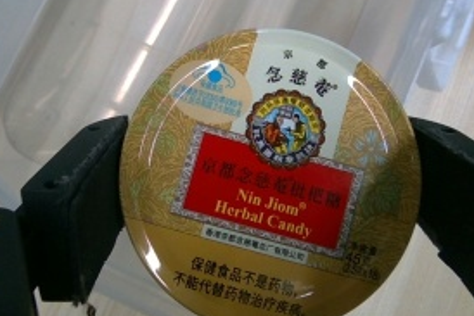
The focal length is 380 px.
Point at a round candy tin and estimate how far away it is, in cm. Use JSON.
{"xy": [270, 168], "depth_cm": 8.3}
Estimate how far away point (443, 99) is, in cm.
23.6
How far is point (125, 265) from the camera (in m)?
0.218
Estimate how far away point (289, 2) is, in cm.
24.0
